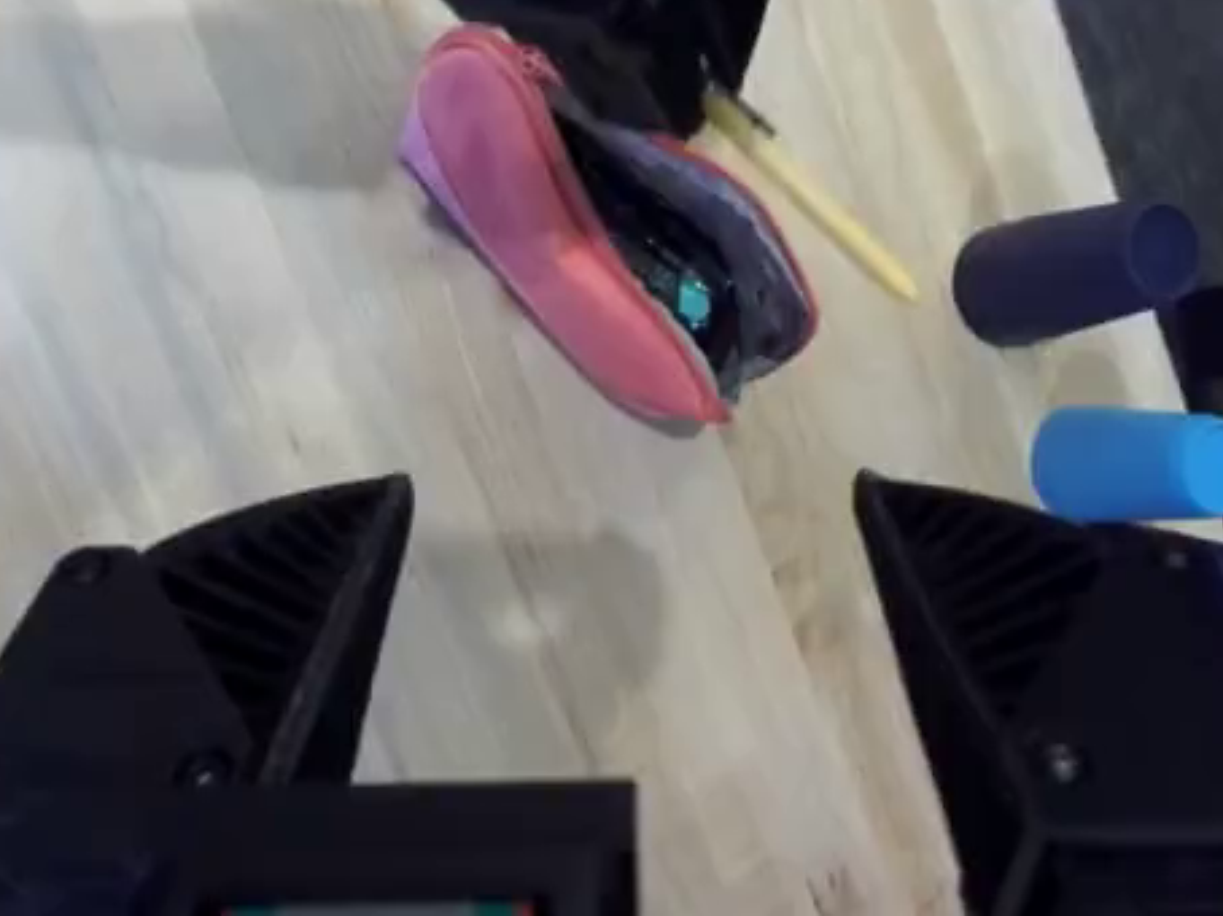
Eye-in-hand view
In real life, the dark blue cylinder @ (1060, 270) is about 5.1 inches long.
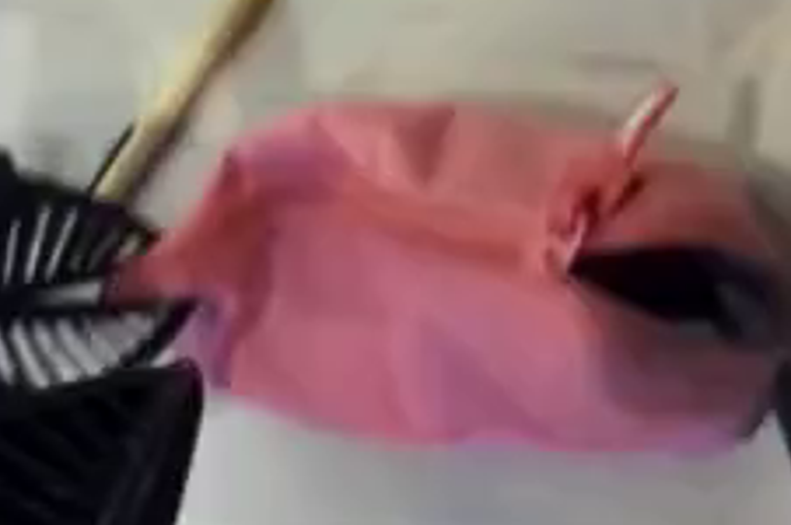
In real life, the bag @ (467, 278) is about 7.4 inches long.
